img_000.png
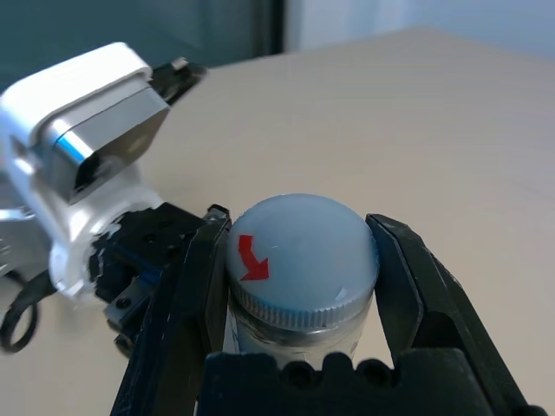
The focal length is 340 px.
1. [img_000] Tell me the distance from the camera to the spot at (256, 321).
4.1 in
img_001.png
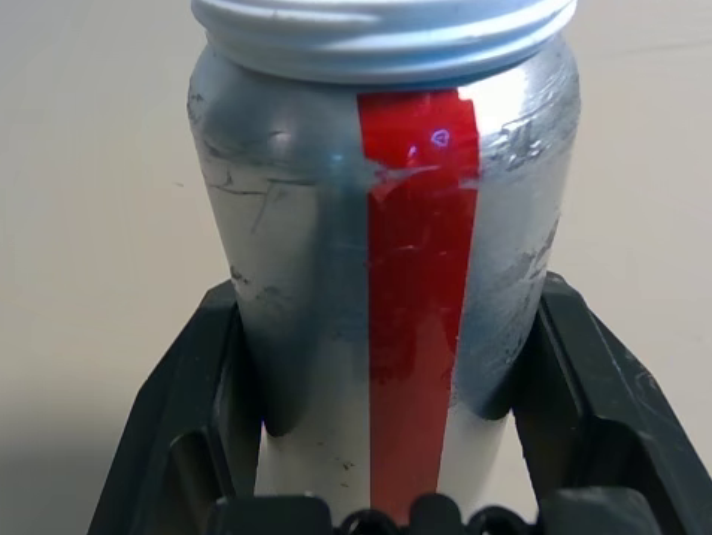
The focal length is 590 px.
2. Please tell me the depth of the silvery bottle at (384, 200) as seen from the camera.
2.5 in
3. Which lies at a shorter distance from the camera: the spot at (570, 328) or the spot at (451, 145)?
the spot at (451, 145)
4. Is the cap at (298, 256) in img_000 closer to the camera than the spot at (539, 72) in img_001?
no
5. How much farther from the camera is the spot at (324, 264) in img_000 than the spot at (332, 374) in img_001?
1.0 in
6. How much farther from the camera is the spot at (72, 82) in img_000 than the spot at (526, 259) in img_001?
1.7 in
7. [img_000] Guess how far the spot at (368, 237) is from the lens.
4.5 in
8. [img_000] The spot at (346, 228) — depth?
4.6 in
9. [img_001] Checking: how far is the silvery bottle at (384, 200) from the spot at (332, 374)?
1.2 in
